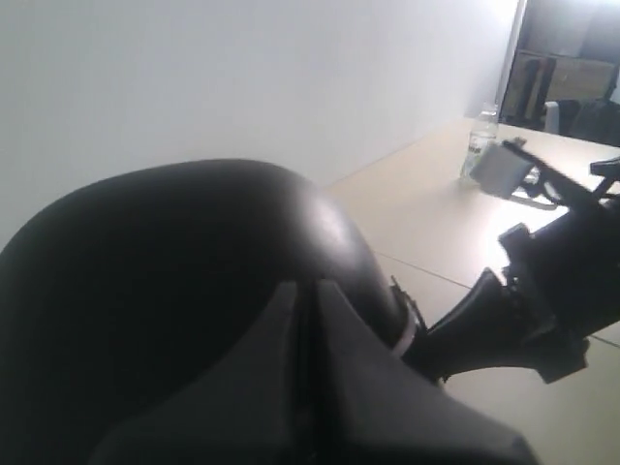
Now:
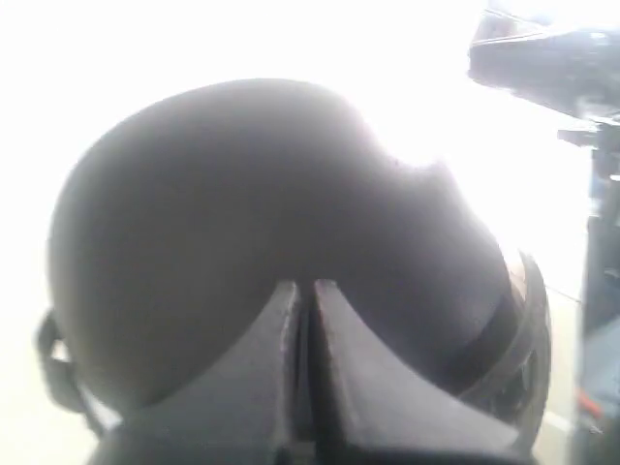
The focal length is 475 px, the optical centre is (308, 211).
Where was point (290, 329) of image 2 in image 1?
on the gripper
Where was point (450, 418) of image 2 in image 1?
on the gripper
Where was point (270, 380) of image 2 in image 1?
on the gripper
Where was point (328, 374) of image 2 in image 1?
on the gripper
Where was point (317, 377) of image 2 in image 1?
on the gripper
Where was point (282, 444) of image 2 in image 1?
on the gripper
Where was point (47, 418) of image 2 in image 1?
out of view
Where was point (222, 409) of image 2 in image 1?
on the gripper
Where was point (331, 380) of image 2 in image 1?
on the gripper
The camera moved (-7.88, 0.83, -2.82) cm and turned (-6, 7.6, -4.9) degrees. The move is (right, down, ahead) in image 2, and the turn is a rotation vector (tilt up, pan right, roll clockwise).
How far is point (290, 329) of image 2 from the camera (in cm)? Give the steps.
Same point in image 1: it moves with the camera, so can't triangulate
Estimated depth ≈ 9.2 cm
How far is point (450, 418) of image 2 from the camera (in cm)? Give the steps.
Same point in image 1: it moves with the camera, so can't triangulate
Estimated depth ≈ 6.0 cm
